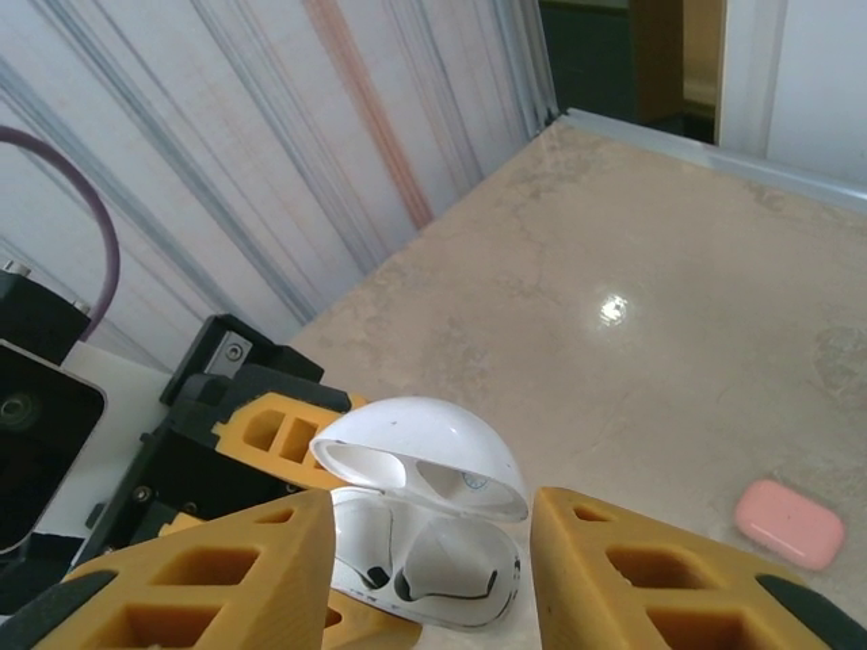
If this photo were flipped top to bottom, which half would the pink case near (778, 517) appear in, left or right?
Right.
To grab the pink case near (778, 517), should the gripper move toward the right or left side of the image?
Right.
